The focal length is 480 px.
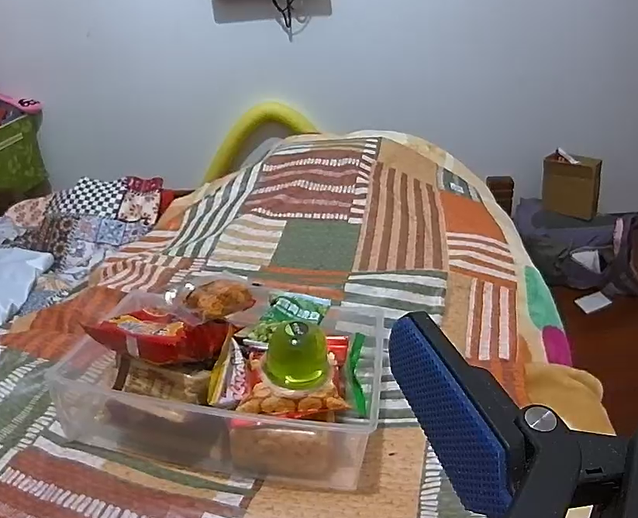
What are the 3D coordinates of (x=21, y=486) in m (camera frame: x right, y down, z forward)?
(-0.219, 0.195, 0.300)

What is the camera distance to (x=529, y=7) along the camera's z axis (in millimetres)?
1398

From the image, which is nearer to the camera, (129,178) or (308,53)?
(129,178)

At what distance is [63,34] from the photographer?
5.003ft

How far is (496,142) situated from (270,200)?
122.8cm

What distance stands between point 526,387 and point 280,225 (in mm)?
412

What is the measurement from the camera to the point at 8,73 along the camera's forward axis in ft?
5.277

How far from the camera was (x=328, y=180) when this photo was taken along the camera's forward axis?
0.760 metres

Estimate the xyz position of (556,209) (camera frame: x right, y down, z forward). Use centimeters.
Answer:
(80.5, -13.0, 146.3)

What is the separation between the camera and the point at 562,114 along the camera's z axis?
1.582 m

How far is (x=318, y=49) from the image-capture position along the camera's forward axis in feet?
5.038

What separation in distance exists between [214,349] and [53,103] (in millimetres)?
1795

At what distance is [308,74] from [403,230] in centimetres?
110.2

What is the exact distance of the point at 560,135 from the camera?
63.77 inches

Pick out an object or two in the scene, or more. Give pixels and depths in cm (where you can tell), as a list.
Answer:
- orange nut bag [287,401]: 33.8 cm
- clear plastic bin [143,428]
- red chip bag [163,337]: 33.0 cm
- green jelly cup [294,355]: 34.7 cm
- green pea packet [294,312]

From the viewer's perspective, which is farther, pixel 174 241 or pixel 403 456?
pixel 174 241

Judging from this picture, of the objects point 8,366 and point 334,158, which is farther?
point 334,158

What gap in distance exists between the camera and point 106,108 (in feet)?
5.509
